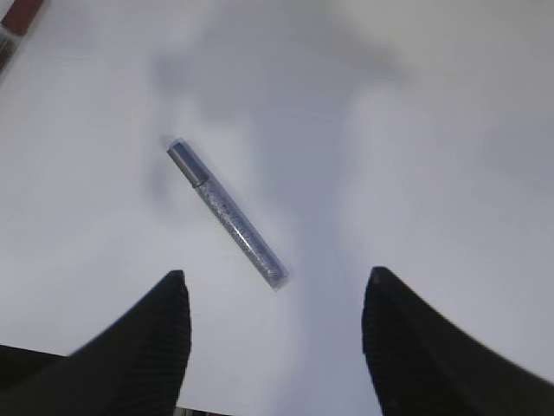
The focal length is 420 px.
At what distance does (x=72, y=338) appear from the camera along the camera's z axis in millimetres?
315

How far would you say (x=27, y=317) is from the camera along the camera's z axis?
0.310 m

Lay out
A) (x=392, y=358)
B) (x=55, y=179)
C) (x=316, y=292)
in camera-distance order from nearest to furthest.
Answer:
(x=392, y=358) → (x=55, y=179) → (x=316, y=292)

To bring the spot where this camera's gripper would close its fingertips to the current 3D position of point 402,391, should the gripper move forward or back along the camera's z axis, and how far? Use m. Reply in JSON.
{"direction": "back", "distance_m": 0.030}

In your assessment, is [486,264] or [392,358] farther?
[486,264]

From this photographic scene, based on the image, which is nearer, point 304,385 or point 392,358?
point 392,358

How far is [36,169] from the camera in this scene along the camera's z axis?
29.7 cm

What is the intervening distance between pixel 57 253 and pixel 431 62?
11.91 inches

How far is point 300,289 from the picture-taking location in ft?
1.073

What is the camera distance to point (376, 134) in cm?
31.6

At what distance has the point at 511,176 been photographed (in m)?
0.330

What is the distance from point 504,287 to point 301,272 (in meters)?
0.164

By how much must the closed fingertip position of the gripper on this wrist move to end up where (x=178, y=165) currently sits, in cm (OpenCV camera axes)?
(-6.9, -4.4, 17.5)

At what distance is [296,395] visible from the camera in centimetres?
33.9

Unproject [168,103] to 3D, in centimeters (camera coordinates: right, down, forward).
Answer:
(-7.7, -6.2, 29.9)

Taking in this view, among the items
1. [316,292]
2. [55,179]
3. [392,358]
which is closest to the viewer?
[392,358]

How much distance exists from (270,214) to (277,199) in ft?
0.040

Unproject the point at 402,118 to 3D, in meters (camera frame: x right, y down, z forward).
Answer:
(0.091, -0.055, 0.316)

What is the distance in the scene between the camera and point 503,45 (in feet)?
1.033

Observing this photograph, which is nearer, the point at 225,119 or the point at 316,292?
the point at 225,119

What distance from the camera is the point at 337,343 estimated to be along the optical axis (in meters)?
0.336

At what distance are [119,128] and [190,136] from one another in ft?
0.158

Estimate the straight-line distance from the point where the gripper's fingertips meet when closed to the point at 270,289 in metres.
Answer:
0.210

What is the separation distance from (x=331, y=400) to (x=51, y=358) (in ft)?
0.713

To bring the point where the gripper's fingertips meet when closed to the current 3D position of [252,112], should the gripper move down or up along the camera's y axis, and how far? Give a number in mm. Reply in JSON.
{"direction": "up", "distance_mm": 83}

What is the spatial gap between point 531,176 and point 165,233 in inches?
11.08

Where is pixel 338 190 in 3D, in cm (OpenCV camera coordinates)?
(4.5, -0.1, 31.9)
